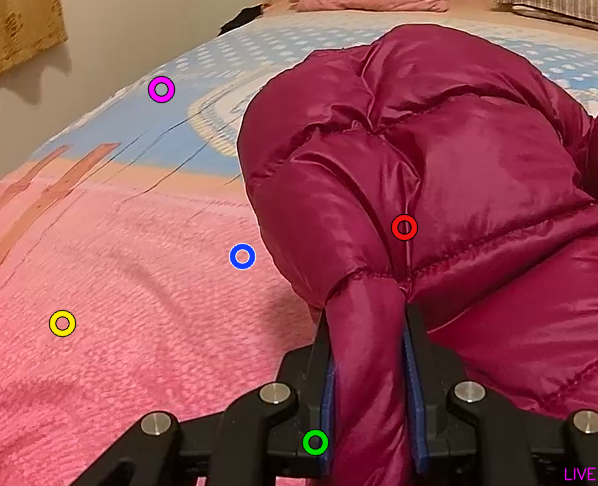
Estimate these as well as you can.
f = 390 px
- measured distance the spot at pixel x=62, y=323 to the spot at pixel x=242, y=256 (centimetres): 17
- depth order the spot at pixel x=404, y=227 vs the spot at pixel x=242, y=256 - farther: spot at pixel x=242, y=256
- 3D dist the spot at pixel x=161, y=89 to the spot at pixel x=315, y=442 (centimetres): 76
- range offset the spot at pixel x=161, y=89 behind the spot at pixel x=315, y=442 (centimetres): 63
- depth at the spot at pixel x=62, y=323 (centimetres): 28
